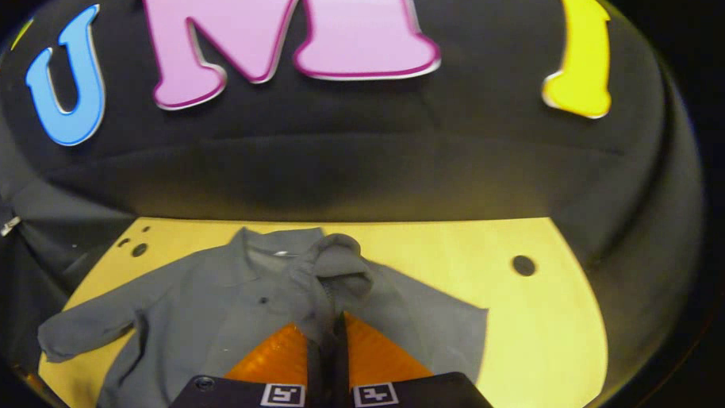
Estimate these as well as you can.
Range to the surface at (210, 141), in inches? Somewhere near 13.0 in.
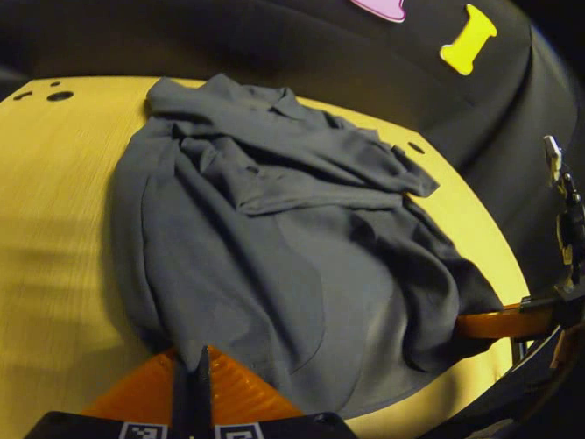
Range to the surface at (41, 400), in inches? Somewhere near 3.4 in.
